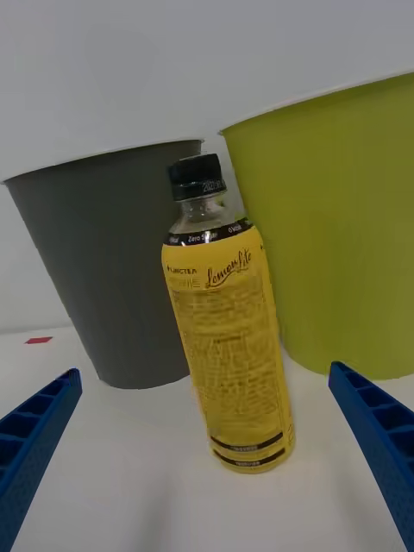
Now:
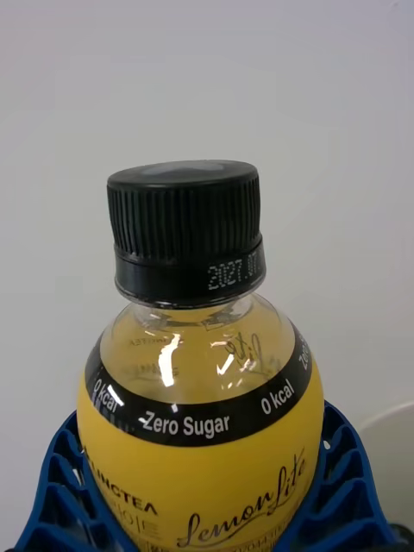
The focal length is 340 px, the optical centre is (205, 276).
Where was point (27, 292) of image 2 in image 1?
out of view
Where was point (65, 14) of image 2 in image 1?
out of view
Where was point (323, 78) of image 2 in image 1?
out of view
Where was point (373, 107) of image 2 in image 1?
out of view
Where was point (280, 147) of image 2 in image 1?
out of view
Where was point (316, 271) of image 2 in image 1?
out of view
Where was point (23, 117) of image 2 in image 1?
out of view
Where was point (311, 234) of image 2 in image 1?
out of view
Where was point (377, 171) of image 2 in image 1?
out of view
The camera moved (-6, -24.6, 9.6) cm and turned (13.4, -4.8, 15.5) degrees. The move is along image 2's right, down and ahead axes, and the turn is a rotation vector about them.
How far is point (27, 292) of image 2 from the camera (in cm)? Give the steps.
Same point in image 1: out of view, so can't triangulate
Depth by eye ≈ 37.1 cm
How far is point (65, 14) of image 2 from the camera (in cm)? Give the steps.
Same point in image 1: out of view, so can't triangulate
Depth by eye ≈ 36.6 cm
